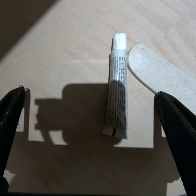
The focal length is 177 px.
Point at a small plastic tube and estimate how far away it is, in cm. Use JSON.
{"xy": [118, 89], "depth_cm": 11.9}
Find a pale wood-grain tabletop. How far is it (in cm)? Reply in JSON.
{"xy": [71, 40], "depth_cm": 12.9}
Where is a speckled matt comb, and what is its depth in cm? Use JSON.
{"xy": [177, 84], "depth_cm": 12.2}
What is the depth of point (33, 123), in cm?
13.0
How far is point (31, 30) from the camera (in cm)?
13.1
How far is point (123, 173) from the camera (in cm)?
12.5
